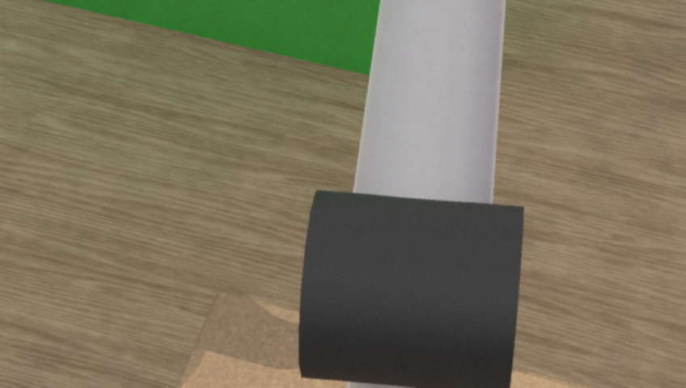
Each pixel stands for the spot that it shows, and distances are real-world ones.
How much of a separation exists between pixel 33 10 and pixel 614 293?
2.943 ft

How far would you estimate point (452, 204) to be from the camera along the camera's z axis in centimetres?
80.6

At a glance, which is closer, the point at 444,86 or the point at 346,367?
the point at 346,367

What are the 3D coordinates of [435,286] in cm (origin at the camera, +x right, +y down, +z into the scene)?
(4.1, 4.1, 77.7)

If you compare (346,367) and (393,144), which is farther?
(393,144)

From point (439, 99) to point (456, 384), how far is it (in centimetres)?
14.6

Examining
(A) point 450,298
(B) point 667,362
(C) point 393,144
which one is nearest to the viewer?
(A) point 450,298

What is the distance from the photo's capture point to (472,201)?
830mm

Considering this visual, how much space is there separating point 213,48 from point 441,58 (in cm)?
154.5

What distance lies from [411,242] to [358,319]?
4.1cm

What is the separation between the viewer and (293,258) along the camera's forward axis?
219.0 cm

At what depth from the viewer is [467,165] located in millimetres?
841

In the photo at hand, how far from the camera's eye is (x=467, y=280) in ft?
2.548

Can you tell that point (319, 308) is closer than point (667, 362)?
Yes

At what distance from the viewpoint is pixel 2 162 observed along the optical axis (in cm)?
228.9

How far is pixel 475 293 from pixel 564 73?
64.06 inches

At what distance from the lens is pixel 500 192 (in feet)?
7.378

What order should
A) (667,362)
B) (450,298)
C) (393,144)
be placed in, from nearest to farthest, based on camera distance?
(450,298) < (393,144) < (667,362)

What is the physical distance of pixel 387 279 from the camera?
779mm

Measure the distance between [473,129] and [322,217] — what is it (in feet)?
0.352

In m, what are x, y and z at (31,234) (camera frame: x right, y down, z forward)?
(-0.389, 0.050, 2.218)

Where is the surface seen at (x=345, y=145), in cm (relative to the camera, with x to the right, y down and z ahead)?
(0.3, -6.3, 230.0)

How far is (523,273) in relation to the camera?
7.124ft
